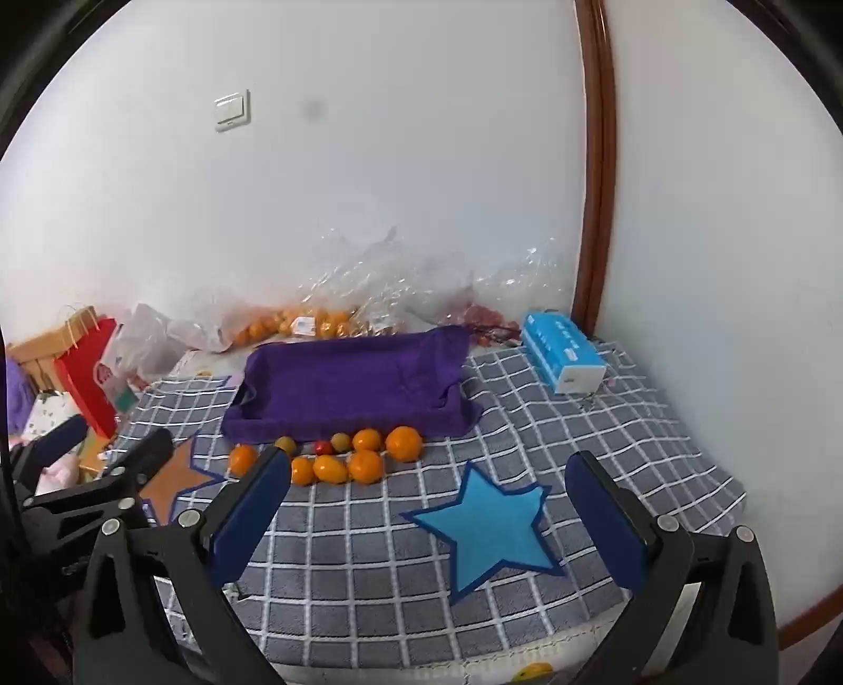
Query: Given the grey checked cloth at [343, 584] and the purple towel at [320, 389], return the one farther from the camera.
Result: Farther: the purple towel
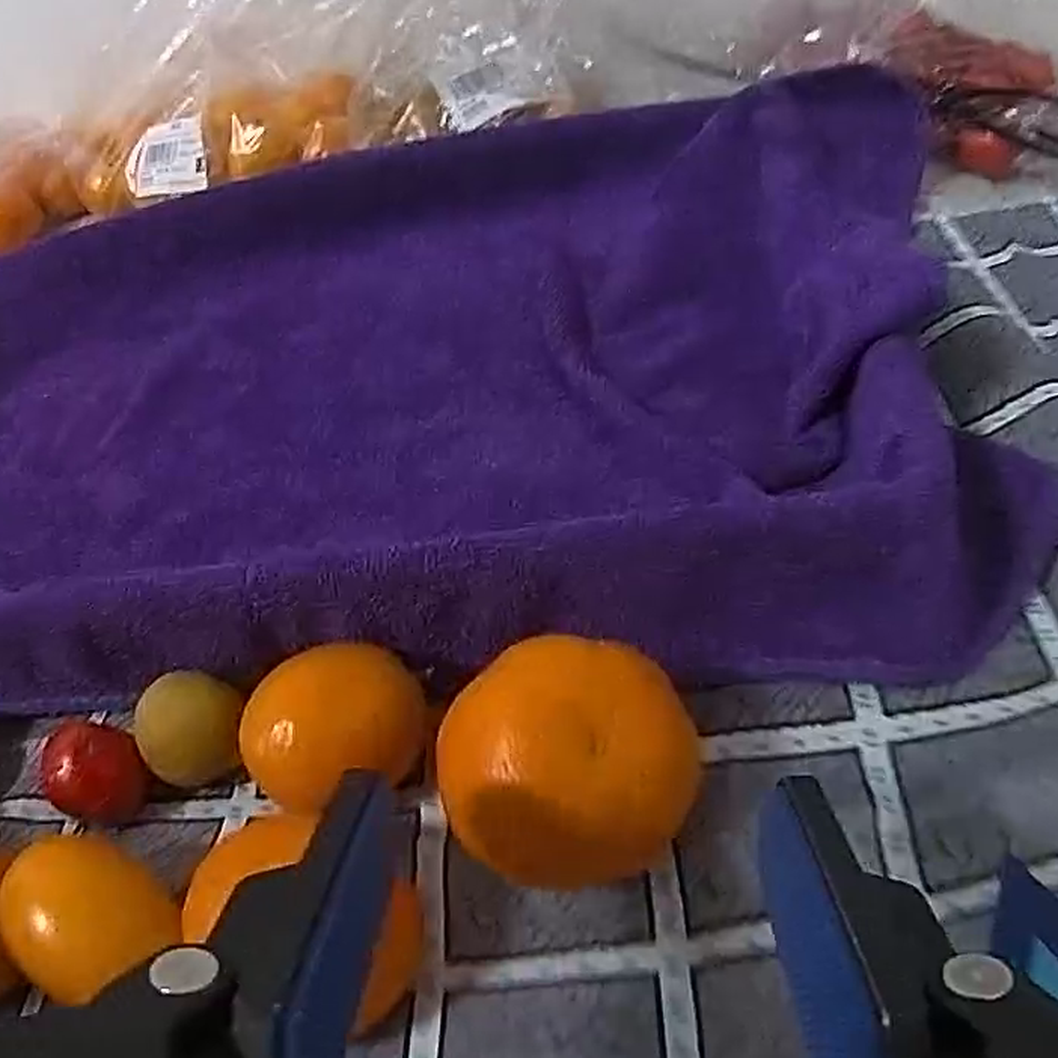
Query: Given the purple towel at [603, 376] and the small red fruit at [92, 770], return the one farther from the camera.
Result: Farther: the purple towel
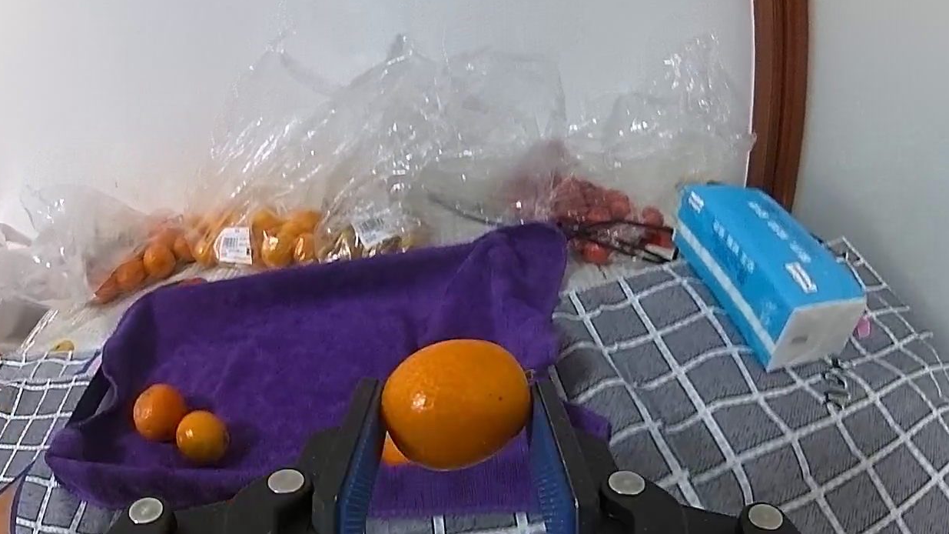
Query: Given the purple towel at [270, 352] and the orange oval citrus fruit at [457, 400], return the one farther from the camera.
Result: Farther: the purple towel
